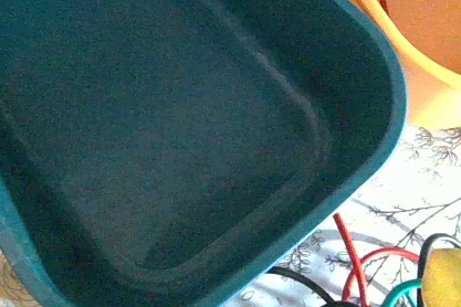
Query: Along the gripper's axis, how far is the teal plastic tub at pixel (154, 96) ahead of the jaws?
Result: 14.8 centimetres from the fingertips.
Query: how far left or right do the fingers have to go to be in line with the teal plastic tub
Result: For the teal plastic tub: 2.8 centimetres left.
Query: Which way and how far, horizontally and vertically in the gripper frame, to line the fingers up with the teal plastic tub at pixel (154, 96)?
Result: Shift 2.8 centimetres left and 2.0 centimetres down.
